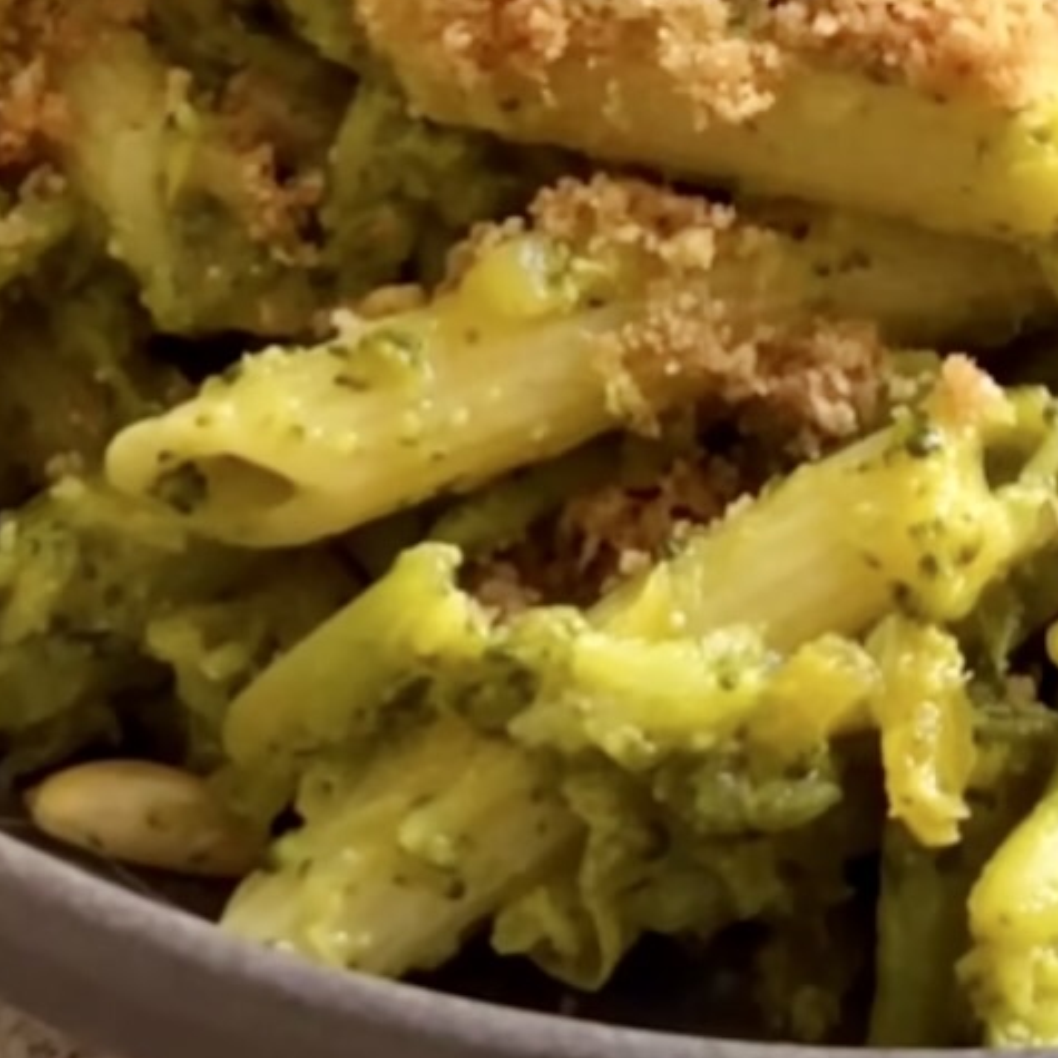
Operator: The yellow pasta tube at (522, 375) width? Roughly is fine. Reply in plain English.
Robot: In reality, the yellow pasta tube at (522, 375) is 12 mm wide.
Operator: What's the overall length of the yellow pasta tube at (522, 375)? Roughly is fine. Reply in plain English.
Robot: The longest visible dimension of the yellow pasta tube at (522, 375) is 51 mm.
